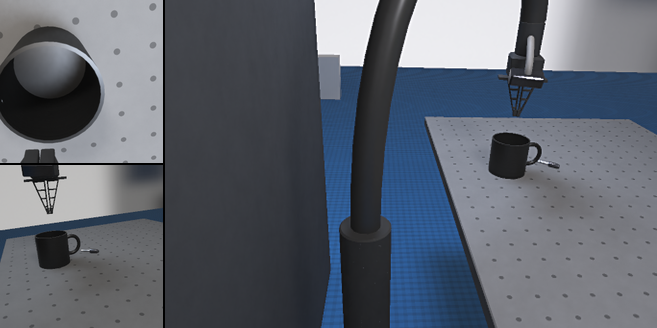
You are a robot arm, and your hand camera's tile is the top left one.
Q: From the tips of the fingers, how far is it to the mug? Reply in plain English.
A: Distance from the fingertips to the mug: 13.2 cm.
